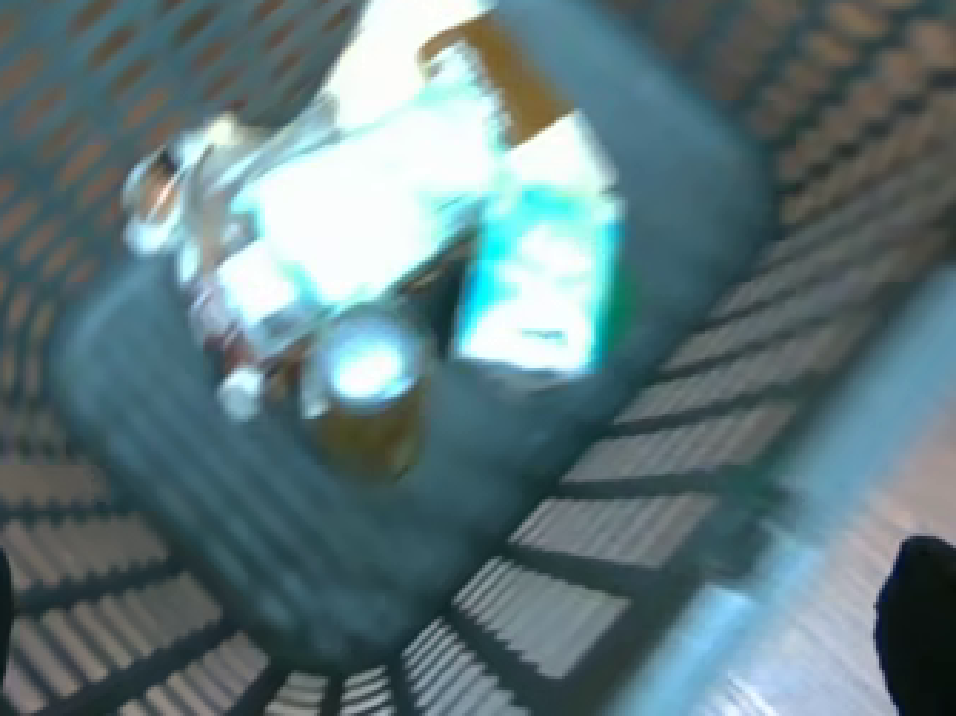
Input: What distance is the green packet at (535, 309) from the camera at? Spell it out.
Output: Thirty-six centimetres
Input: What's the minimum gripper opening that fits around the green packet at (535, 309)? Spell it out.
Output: Six centimetres
